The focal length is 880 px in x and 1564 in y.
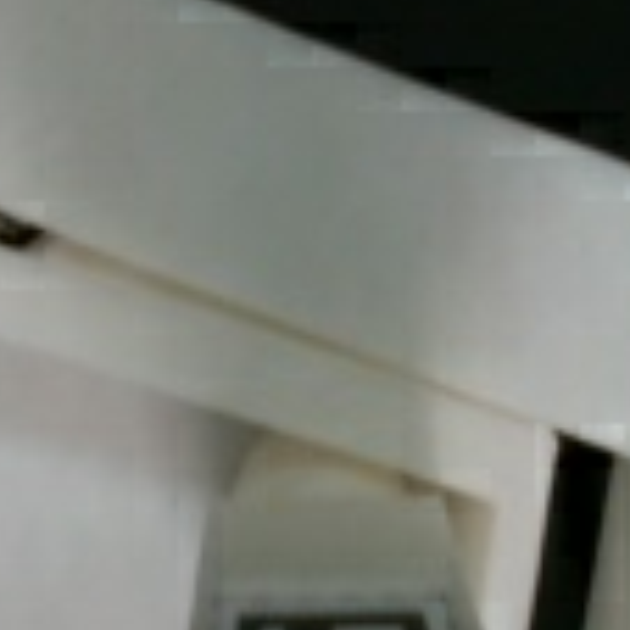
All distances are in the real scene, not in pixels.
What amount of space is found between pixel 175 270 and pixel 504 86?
5.5 cm

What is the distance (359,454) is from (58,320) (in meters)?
0.039

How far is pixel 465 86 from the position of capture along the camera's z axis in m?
0.135

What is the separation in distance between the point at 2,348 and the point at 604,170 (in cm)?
8.7

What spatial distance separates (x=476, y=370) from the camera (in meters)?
0.111

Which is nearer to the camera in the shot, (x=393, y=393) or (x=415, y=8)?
(x=393, y=393)

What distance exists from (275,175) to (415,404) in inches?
0.95

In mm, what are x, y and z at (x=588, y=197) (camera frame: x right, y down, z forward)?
(33, -8, 110)

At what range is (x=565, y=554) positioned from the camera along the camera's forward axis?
139 mm

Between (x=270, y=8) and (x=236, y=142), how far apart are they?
0.029 m

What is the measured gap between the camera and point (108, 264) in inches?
4.30

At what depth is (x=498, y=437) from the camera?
0.113m

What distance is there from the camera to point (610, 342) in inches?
4.39

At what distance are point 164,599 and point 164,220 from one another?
4.4 cm

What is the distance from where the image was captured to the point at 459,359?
4.37 inches

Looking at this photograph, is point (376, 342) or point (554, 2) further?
point (554, 2)

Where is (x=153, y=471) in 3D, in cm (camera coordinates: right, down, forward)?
(-2.5, 1.4, 13.6)

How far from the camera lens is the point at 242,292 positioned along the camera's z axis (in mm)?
109

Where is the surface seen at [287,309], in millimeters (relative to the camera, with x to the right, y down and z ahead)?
(-3, 0, 110)

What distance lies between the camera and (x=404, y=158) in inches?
4.27

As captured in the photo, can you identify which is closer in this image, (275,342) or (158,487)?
(275,342)
